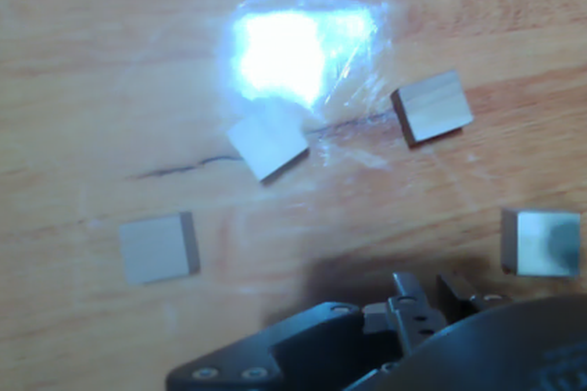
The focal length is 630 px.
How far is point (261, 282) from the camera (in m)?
0.33
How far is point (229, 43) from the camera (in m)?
0.33
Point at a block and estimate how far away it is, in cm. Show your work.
Position in the image: (157, 240)
Endpoints: (123, 255), (196, 242)
Apparent size = √((196 - 123)² + (255 - 242)²) = 74 px
Physical size ≈ 3.5 cm
Depth = focal length · physical size / apparent size = 630 · 3.5 / 74 = 29.8 cm
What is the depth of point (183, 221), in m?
0.31
